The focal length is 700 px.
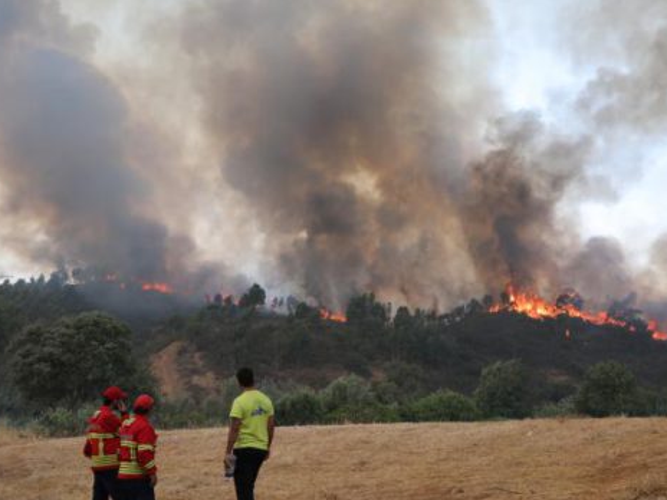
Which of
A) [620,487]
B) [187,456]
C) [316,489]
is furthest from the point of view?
[187,456]

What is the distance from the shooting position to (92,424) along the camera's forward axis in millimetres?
10934

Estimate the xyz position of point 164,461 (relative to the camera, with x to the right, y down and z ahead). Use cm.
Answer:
(-539, 679, 2300)

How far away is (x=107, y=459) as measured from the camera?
10715 millimetres

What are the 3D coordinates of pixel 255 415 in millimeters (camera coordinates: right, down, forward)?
(-1164, 2491, 10678)

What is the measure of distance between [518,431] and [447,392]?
27737 millimetres

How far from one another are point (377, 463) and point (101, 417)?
10432mm

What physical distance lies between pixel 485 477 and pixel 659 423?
22.0ft

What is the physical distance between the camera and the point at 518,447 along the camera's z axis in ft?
62.4

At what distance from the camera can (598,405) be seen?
208ft

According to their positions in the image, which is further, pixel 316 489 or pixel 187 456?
pixel 187 456

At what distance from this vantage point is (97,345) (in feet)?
173

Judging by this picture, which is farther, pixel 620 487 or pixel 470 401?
pixel 470 401

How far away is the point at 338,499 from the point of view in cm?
1434

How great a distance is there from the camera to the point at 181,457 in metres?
23.5

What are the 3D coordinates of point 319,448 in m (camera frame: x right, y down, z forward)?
(-0.41, 6.34, 22.58)

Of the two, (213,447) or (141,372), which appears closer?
(213,447)

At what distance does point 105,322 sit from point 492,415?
38415 millimetres

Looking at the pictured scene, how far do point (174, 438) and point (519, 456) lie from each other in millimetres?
14491

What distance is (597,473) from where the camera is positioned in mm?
14417

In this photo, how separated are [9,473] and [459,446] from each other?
13.1 meters

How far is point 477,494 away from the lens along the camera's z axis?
1350 cm

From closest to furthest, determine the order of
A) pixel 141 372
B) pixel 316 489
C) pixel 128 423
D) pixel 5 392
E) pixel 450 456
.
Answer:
pixel 128 423 < pixel 316 489 < pixel 450 456 < pixel 141 372 < pixel 5 392
